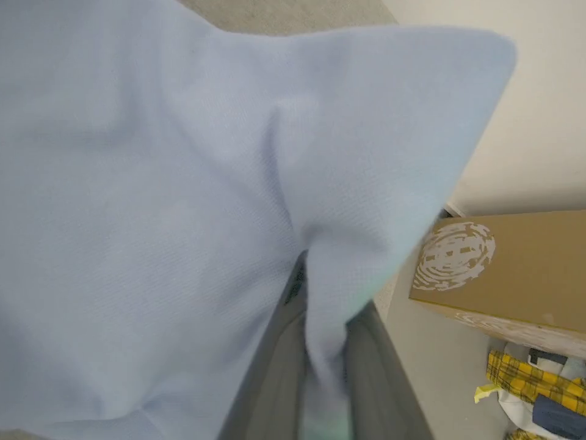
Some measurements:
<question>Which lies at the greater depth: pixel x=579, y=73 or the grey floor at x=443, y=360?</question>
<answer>The grey floor at x=443, y=360</answer>
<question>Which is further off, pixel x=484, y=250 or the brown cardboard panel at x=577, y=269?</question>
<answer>Pixel x=484, y=250</answer>
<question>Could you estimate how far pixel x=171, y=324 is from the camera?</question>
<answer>About 112 mm</answer>
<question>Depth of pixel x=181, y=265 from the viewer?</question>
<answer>About 115 mm</answer>
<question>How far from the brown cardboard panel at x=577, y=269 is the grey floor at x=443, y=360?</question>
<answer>About 455 mm</answer>
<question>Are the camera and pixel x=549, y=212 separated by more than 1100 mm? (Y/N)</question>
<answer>N</answer>
